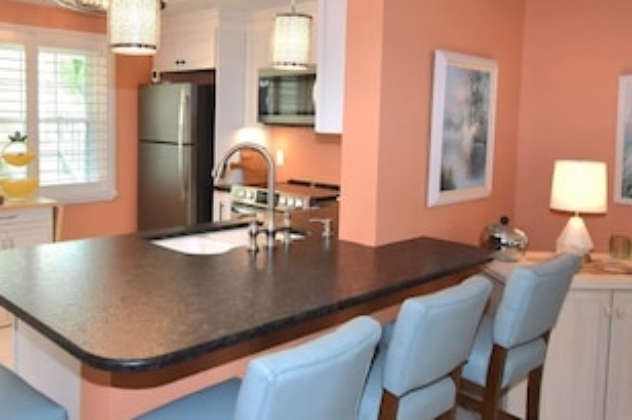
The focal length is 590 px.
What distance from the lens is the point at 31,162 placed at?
4.13 metres

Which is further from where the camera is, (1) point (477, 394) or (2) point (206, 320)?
(1) point (477, 394)

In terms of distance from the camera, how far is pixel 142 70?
4.88m

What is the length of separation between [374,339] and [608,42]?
261 cm

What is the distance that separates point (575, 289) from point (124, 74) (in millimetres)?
3620

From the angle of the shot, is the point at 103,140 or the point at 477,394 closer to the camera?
the point at 477,394

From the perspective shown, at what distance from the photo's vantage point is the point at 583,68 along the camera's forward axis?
3392 mm

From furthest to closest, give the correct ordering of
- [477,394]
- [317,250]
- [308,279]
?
[477,394] → [317,250] → [308,279]

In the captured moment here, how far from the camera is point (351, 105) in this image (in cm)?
258

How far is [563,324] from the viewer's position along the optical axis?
292 cm

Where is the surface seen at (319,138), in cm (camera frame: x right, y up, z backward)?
(0, 55, -452)

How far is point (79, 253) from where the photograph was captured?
2.08 m

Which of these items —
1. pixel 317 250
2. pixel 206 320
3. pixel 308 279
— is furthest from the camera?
pixel 317 250

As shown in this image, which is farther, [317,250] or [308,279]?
[317,250]

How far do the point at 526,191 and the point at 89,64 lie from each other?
10.8 feet

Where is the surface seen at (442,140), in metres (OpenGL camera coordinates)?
(0.57, 0.34, -2.87)

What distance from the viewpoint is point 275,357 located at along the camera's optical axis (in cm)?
122

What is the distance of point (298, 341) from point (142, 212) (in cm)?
290

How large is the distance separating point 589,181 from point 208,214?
2587 mm

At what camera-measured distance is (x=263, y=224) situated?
261 centimetres

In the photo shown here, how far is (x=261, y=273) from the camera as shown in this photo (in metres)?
2.02

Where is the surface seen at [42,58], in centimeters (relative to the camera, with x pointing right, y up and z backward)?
(-209, 116, -417)

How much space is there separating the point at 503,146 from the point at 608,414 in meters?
1.39
